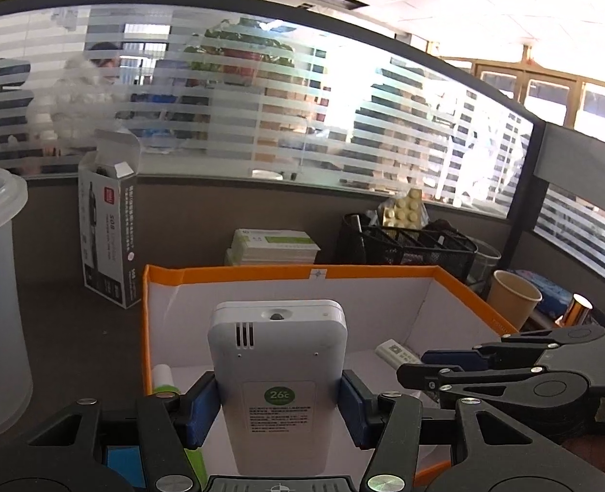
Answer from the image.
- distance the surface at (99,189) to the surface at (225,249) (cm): 18
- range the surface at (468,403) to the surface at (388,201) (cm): 44
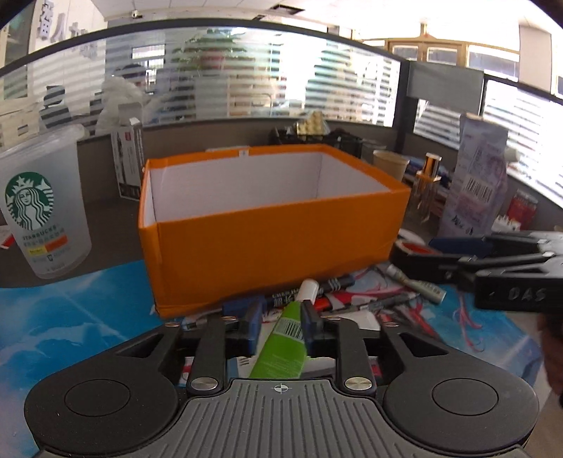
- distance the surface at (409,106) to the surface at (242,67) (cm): 48
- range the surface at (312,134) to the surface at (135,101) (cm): 38
